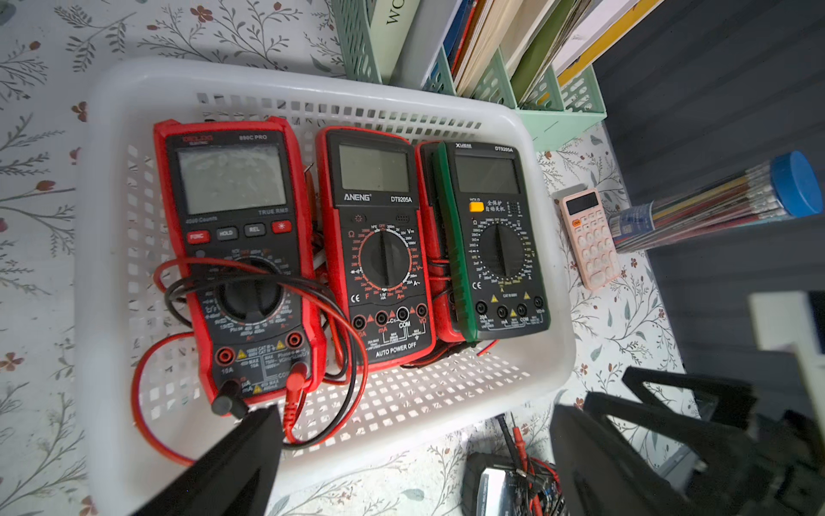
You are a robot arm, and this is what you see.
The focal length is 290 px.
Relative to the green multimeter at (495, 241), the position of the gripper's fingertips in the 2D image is lower.
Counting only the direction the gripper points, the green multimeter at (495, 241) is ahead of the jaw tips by 17 cm.
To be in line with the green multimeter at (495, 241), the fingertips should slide 7 cm right.
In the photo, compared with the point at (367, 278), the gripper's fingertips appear lower.
